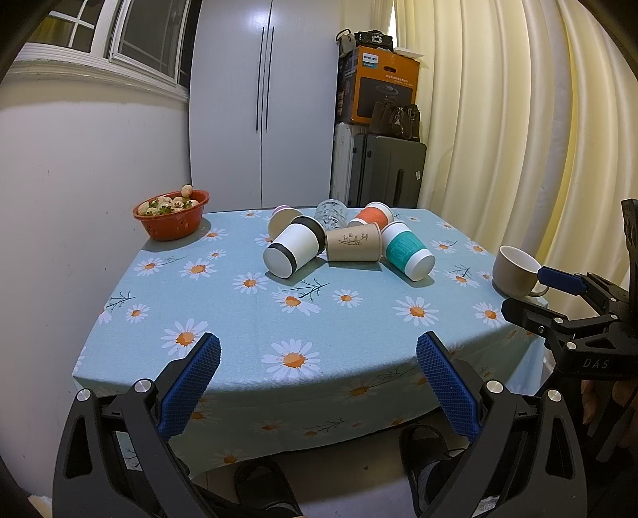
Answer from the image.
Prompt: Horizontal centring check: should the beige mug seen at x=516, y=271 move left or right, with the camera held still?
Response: Left

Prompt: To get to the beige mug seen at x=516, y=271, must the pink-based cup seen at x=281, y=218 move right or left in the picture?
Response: Right

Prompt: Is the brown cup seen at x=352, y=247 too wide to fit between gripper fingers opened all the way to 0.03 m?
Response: Yes

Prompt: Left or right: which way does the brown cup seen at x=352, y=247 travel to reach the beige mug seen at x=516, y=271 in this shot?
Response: Right

